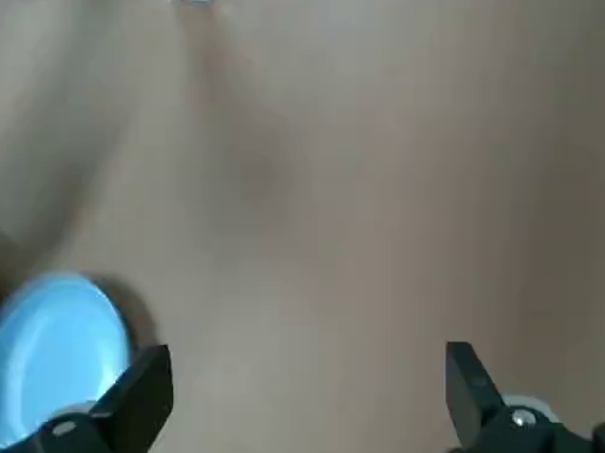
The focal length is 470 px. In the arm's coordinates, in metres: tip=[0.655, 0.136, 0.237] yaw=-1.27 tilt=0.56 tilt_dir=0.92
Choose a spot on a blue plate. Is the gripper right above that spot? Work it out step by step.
Blue plate: pixel (52, 355)
Spot straight below the gripper: (430, 343)
Gap right in the picture ≈ -0.378 m
Gap up in the picture ≈ -0.010 m
Picture right, in the arm's axes = (cos(yaw), sin(yaw)) = (cos(-1.27), sin(-1.27)) = (0.296, -0.955)
Picture up, in the arm's axes = (-sin(yaw), cos(yaw)) = (0.955, 0.296)
Move = gap right × picture right + gap up × picture up = -0.378 × (0.296, -0.955) + (-0.010) × (0.955, 0.296) = (-0.121, 0.358) m
Goal = tip + move = (0.655, 0.136) + (-0.121, 0.358) = (0.534, 0.494) m
Distance to move = √((-0.121)² + 0.358²) = 0.378 m
Lined up (within 0.02 m)? 0.378 ≥ 0.02, so no
